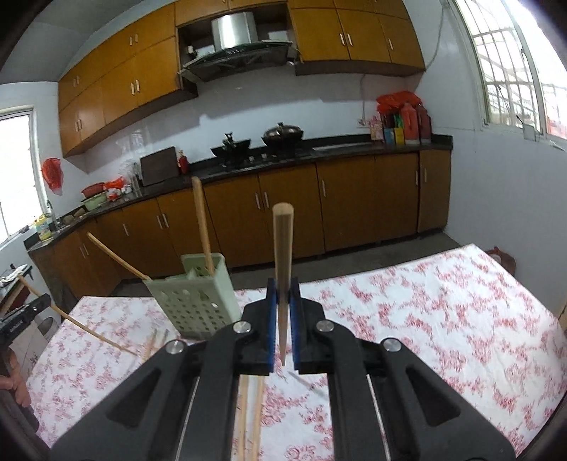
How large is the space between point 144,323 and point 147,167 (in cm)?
186.1

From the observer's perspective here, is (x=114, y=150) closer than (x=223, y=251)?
No

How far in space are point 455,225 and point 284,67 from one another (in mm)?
2008

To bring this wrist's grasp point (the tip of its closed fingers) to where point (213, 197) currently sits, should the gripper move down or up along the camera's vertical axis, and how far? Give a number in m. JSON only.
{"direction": "up", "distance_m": 0.262}

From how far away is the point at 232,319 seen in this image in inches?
12.44

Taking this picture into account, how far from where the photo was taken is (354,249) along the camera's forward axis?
1661 millimetres

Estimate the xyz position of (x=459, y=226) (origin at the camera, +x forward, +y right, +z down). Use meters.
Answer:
(1.369, 1.474, -0.041)

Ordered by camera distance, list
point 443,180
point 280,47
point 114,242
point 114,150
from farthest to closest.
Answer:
1. point 114,150
2. point 114,242
3. point 443,180
4. point 280,47

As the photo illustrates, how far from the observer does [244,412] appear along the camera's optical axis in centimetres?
20.9

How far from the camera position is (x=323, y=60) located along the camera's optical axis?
47.12 inches

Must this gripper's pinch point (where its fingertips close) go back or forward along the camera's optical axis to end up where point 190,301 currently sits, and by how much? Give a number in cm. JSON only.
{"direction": "forward", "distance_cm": 16.5}

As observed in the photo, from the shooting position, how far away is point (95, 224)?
1390mm

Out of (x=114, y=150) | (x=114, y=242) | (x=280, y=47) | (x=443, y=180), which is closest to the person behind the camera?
(x=280, y=47)

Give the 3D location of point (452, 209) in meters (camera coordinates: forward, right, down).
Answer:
(1.436, 1.447, -0.188)

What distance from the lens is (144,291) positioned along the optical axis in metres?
1.539

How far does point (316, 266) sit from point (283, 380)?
133.3 cm

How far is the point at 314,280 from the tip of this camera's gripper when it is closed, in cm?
133.7

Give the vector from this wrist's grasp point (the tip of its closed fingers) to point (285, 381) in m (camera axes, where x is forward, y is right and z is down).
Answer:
(0.123, 0.002, 0.174)

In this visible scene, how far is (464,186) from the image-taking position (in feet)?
4.045

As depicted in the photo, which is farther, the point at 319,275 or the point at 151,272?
the point at 151,272

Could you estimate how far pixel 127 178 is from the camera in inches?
68.47

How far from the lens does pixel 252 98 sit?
1615 millimetres

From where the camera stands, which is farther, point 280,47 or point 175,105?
point 175,105

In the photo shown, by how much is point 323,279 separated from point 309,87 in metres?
1.587

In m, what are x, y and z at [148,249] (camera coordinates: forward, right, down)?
(1.522, -1.085, 0.149)

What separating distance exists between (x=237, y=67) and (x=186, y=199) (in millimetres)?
1146

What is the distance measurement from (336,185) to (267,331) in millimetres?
1399
